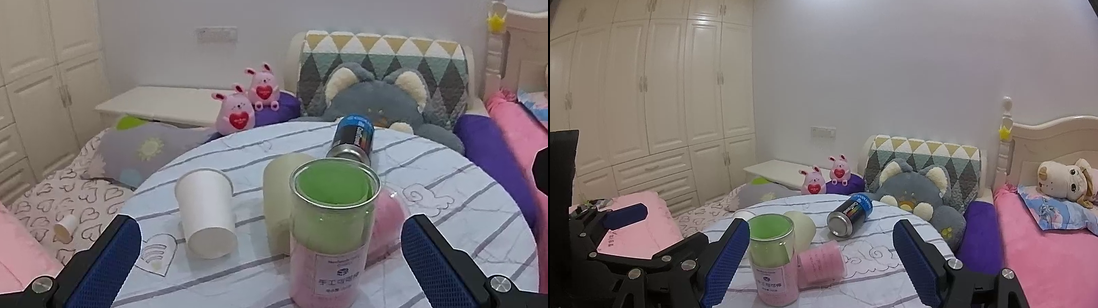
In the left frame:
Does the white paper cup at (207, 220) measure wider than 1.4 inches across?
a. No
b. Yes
b
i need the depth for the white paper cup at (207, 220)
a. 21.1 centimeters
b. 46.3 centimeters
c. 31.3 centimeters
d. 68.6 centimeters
c
